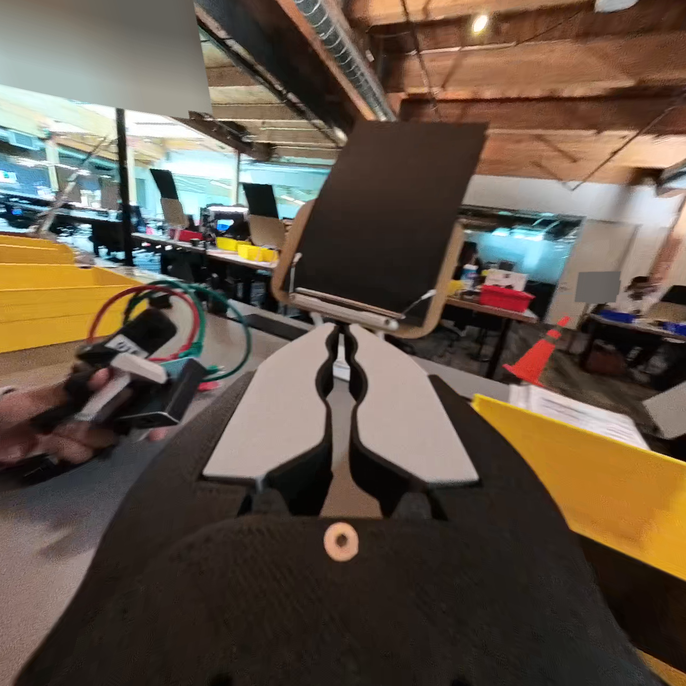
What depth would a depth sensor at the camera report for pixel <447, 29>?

Approximately 3.23 metres

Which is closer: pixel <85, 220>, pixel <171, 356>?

Pixel <171, 356>

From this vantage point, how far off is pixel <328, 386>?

Approximately 0.10 metres

